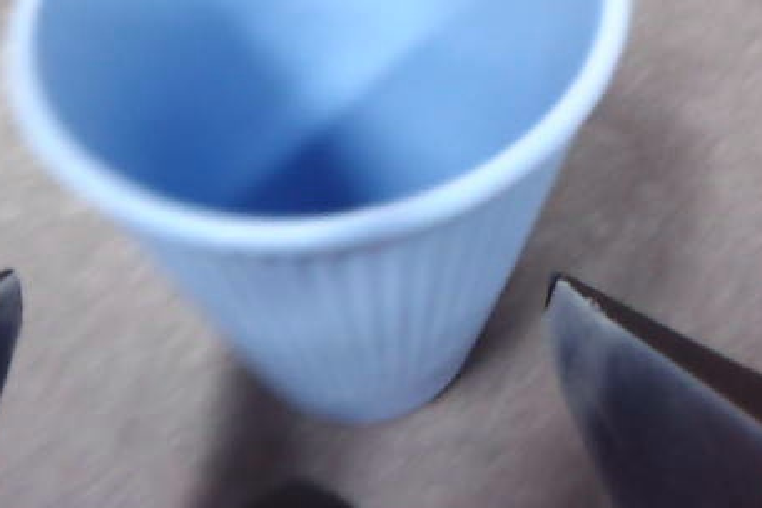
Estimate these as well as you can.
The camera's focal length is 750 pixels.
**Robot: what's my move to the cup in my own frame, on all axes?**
7 mm to the right, 33 mm up, 45 mm forward

